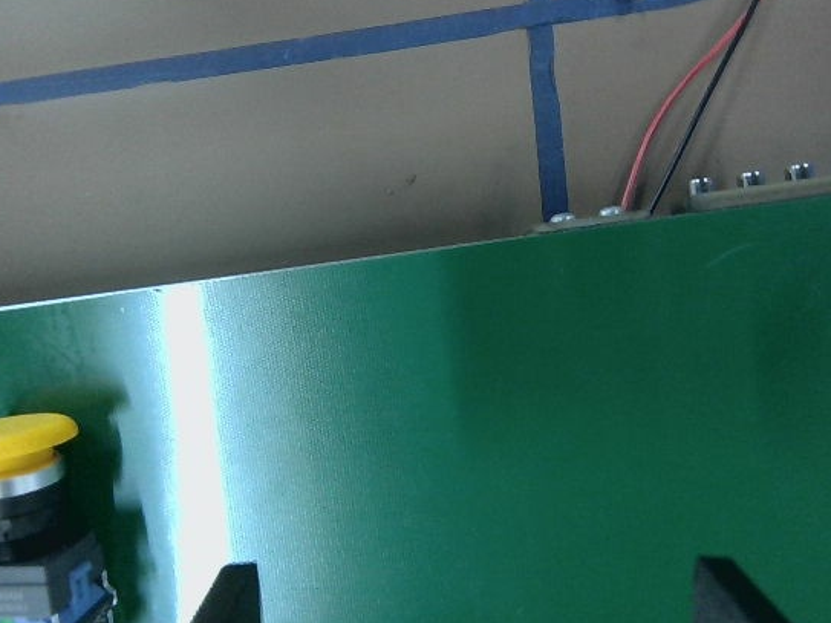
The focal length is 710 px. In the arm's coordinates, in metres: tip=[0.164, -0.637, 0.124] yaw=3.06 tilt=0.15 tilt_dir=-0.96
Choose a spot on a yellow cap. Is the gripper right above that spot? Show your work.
Yellow cap: pixel (9, 446)
Spot straight below the gripper: (478, 507)
Offset right in the picture ~ -0.141 m
Offset up in the picture ~ 0.023 m
Picture right, in the arm's axes = (cos(yaw), sin(yaw)) = (cos(3.06), sin(3.06)) = (-0.997, 0.082)
Picture up, in the arm's axes = (-sin(yaw), cos(yaw)) = (-0.082, -0.997)
Move = offset right * picture right + offset up * picture up = -0.141 * (-0.997, 0.082) + 0.023 * (-0.082, -0.997) = (0.139, -0.034) m
New position = tip + move = (0.164, -0.637) + (0.139, -0.034) = (0.303, -0.671) m
Distance to move = sqrt(0.139**2 + (-0.034)**2) = 0.143 m
Lined up (within 0.02 m)? 0.143 >= 0.02, so no
